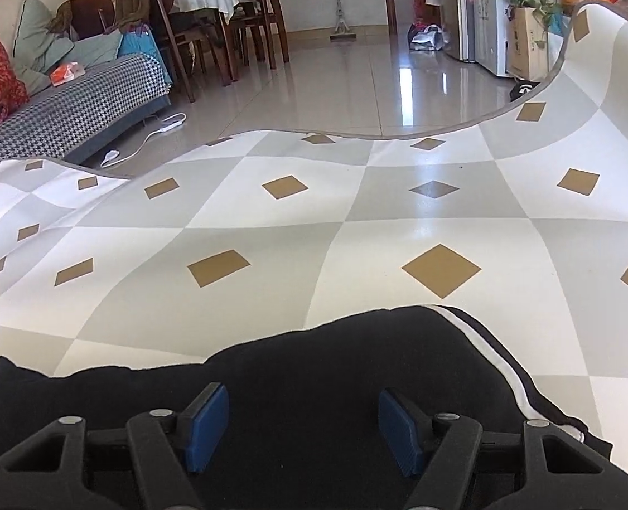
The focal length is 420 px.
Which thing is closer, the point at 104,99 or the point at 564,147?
the point at 564,147

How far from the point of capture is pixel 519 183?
43.8 centimetres

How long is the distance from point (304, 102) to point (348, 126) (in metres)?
0.471

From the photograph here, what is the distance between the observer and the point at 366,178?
51.7 centimetres

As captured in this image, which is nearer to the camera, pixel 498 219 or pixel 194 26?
pixel 498 219

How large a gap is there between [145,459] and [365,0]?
16.025ft

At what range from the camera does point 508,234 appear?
319mm

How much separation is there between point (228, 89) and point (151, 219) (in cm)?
216.1

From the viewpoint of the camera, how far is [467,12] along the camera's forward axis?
222.5 cm

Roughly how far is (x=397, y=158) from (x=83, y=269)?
0.434 meters

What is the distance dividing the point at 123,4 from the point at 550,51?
215.3cm

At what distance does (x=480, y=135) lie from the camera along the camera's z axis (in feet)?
1.915

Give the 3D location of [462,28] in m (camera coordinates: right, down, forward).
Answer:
(0.968, -1.505, 2.320)

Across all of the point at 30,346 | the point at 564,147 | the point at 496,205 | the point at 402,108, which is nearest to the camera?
the point at 30,346

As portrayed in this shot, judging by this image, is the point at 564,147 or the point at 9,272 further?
the point at 564,147

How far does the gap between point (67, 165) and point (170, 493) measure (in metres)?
0.969

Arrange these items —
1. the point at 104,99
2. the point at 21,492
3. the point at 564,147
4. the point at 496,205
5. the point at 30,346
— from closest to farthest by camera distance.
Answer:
the point at 21,492, the point at 30,346, the point at 496,205, the point at 564,147, the point at 104,99

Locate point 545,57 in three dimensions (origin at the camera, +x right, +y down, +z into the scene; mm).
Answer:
(1055, -934, 1540)

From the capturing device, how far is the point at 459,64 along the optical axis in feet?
8.125

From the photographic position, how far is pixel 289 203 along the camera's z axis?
0.460 meters

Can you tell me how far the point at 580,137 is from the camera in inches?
17.33

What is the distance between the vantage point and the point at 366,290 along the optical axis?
0.284 meters

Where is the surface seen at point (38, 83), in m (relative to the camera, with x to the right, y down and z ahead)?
(-1.262, -0.841, 1.507)
